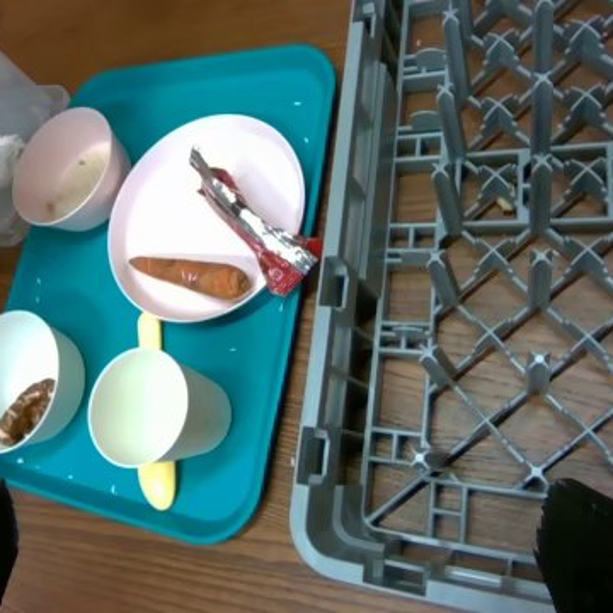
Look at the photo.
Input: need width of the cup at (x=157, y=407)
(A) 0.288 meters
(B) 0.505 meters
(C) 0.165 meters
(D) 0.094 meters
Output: D
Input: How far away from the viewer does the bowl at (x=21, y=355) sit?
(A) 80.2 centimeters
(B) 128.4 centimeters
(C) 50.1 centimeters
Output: C
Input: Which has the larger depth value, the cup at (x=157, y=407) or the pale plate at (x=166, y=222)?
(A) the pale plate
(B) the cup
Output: A
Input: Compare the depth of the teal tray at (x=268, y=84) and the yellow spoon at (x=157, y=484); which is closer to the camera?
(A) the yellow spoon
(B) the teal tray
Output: A
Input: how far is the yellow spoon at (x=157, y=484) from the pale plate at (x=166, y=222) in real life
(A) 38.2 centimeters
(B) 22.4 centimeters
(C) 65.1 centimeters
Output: B
